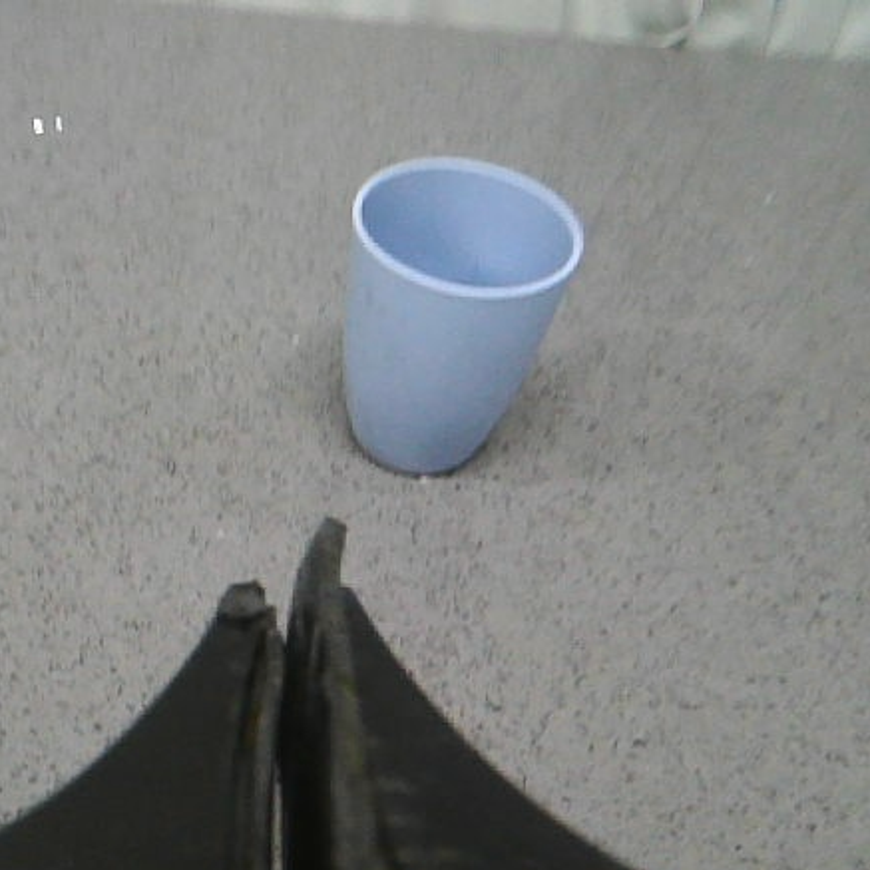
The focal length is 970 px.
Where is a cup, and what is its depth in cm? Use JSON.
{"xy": [464, 249], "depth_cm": 38.2}
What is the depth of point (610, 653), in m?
0.342
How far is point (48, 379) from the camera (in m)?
0.411
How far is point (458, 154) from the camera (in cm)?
56.9
